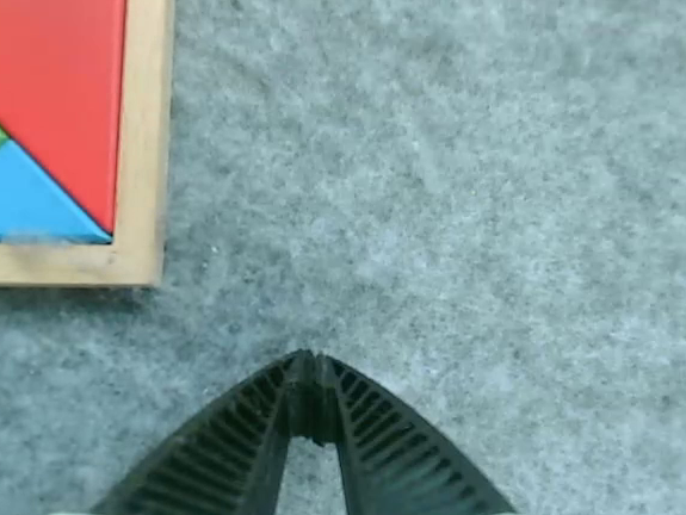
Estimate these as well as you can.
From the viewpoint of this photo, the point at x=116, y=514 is 7.7 centimetres away.
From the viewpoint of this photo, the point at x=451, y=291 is 13.9 centimetres away.
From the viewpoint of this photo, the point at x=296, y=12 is 14.8 centimetres away.
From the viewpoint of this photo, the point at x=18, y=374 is 12.8 centimetres away.
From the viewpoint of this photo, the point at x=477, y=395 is 13.6 centimetres away.
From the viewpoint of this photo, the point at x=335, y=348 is 13.4 centimetres away.
